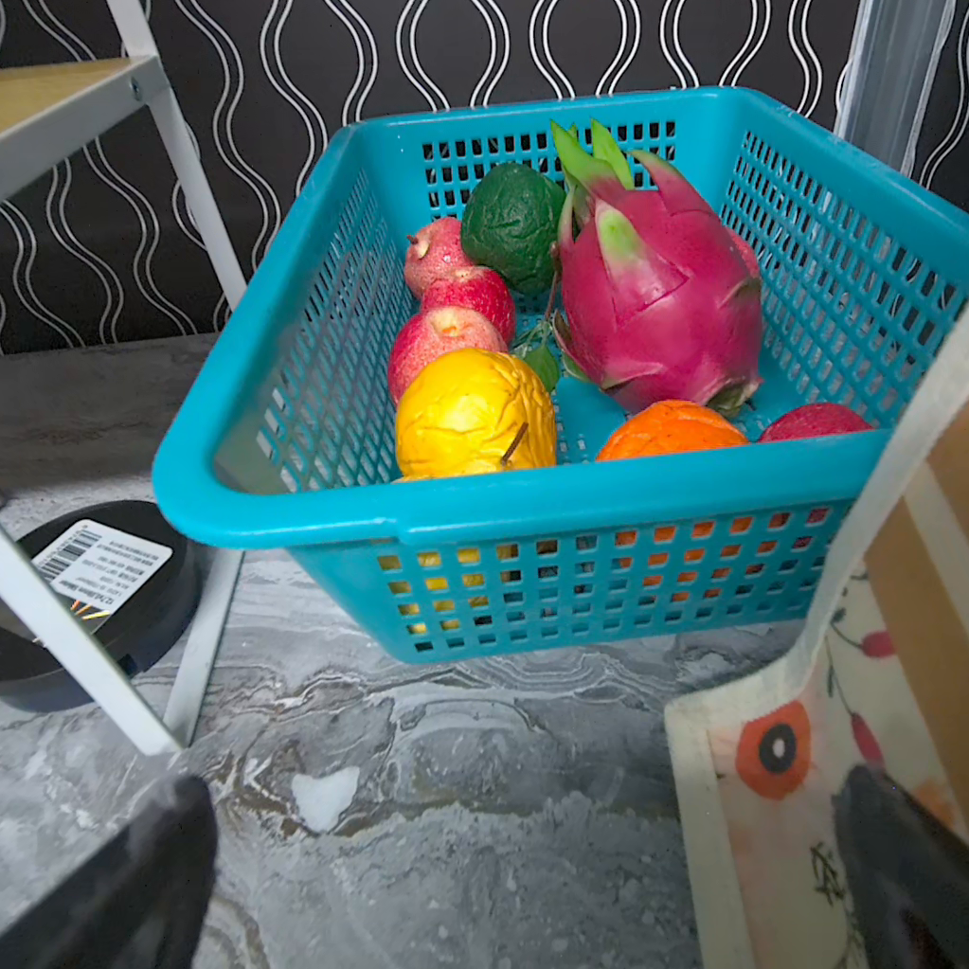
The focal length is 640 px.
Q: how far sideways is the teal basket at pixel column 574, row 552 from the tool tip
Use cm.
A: right: 1.3 centimetres
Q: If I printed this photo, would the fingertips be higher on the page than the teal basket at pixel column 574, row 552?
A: no
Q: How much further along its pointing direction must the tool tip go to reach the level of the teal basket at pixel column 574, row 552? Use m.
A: 0.076 metres
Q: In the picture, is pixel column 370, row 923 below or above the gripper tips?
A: below
